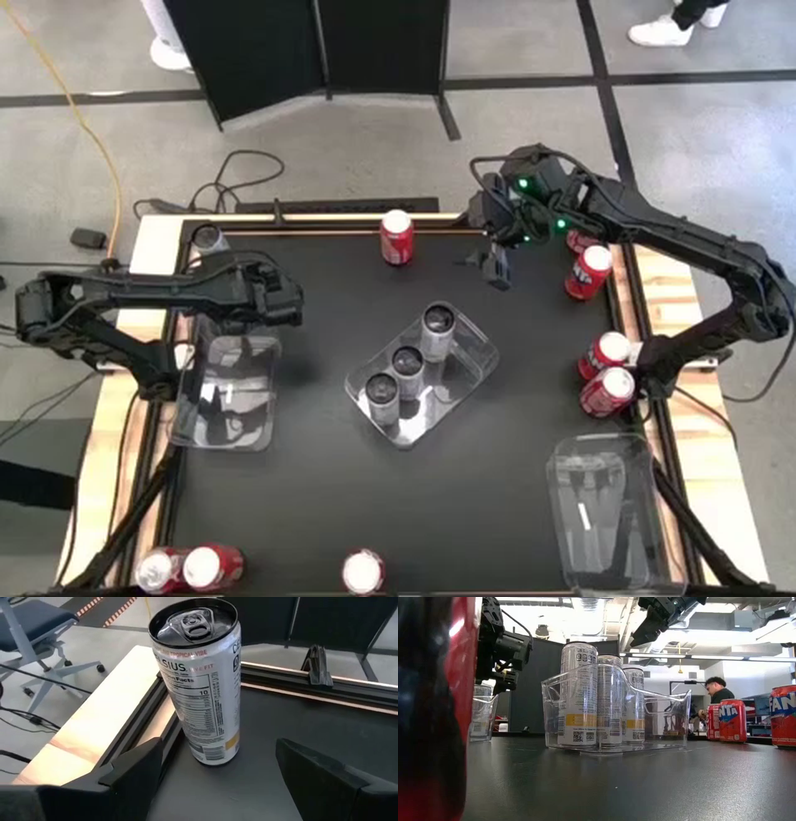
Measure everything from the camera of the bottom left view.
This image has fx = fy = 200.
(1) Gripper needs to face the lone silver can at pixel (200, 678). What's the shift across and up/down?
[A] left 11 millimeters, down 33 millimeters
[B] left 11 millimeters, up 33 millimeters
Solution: [B]
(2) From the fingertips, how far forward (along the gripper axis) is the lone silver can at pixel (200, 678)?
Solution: 22 millimeters.
